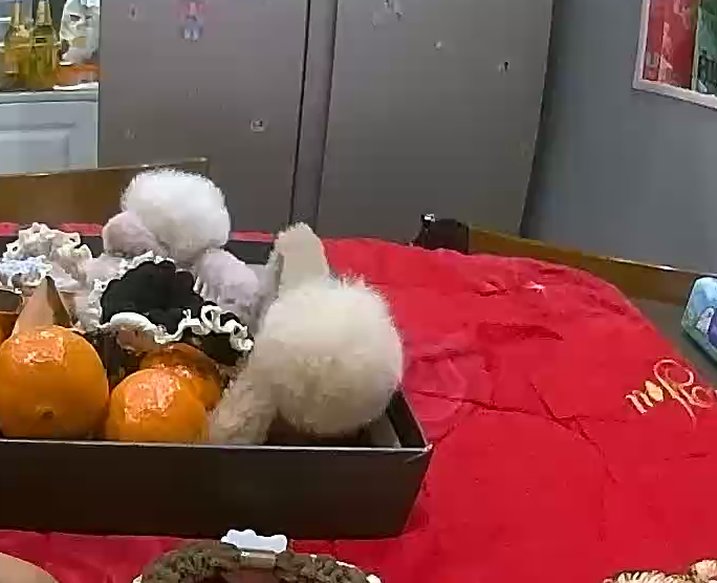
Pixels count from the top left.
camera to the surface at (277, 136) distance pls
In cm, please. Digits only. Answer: 123.7
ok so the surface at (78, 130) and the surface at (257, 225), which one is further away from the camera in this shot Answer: surface at (78, 130)
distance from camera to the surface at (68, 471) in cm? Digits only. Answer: 18.3
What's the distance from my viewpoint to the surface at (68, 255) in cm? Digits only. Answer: 30.9
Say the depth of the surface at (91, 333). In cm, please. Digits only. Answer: 24.9
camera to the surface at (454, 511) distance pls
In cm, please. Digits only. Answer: 24.9
